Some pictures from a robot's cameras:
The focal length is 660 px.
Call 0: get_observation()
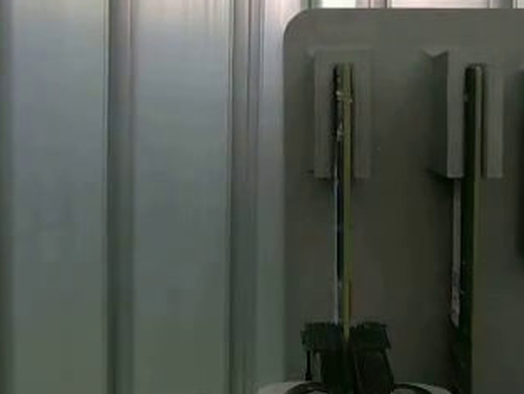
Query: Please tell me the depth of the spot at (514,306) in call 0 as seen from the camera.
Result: Around 201 mm.
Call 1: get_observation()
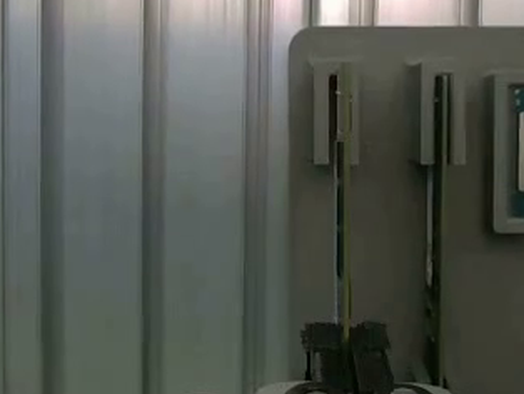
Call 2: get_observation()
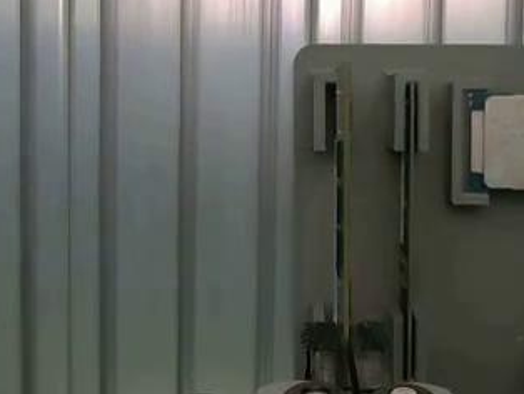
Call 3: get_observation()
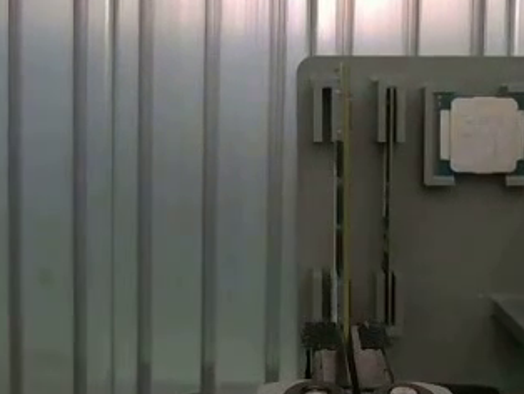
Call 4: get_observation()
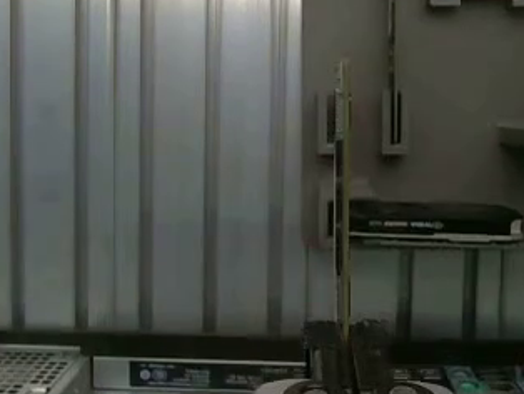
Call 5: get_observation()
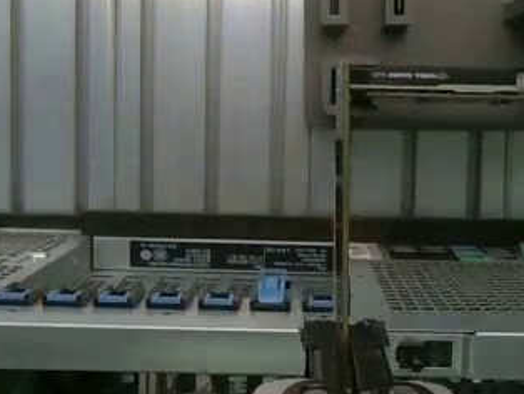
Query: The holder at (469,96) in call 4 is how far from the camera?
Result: Around 375 mm.
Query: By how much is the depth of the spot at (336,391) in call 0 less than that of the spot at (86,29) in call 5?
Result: 278 mm.
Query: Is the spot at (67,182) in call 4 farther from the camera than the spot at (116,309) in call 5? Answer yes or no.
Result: Yes.
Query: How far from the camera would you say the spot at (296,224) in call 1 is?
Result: Around 248 mm.
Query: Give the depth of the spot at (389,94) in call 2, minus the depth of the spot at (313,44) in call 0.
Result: 109 mm.
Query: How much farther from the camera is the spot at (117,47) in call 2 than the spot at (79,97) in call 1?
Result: 67 mm.
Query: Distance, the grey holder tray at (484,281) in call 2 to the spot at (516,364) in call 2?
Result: Around 44 mm.
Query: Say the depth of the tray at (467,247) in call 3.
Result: Around 386 mm.
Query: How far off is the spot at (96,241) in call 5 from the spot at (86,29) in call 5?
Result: Around 126 mm.
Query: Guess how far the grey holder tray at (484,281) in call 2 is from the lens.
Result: Around 314 mm.
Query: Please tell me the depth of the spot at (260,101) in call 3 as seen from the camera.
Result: Around 392 mm.
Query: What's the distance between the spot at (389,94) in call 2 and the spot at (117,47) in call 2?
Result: Around 134 mm.
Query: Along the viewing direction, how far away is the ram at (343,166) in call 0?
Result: Around 178 mm.
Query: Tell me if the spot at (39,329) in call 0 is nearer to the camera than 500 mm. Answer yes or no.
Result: Yes.
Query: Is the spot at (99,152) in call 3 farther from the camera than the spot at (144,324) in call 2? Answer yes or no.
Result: Yes.
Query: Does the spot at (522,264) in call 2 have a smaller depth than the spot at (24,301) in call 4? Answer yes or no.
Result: Yes.
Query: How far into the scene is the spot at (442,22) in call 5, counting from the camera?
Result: Around 369 mm.
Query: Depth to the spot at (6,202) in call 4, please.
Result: Around 410 mm.
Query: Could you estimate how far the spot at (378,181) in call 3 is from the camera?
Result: Around 384 mm.
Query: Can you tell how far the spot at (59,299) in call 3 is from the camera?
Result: Around 415 mm.
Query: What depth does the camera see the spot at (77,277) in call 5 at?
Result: Around 365 mm.
